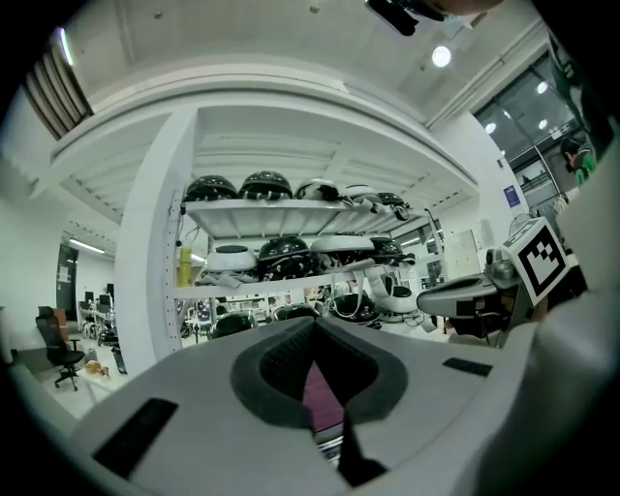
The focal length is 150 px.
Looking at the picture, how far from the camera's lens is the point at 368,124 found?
1108 mm

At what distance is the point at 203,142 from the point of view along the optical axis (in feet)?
3.770

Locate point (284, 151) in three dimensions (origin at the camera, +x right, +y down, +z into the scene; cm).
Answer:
(-32.0, -110.8, 153.6)

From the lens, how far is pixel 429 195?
9.455 ft

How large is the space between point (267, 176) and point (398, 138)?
59.87 inches

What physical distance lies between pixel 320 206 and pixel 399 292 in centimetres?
84.9

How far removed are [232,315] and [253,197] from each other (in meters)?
0.721

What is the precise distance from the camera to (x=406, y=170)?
205.4cm

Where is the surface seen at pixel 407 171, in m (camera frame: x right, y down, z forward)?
(1.629, -1.257, 2.081)

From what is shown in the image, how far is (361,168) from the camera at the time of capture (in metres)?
1.967

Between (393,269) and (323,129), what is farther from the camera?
(323,129)

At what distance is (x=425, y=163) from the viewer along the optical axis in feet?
4.967

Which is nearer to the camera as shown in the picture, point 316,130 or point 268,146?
point 316,130

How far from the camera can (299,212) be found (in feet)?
2.940

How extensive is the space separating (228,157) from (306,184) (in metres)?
1.265

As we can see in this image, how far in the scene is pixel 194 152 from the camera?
0.755 metres

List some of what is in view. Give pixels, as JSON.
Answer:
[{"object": "maroon lid", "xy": [320, 392]}]

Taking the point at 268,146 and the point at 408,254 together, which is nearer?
the point at 408,254
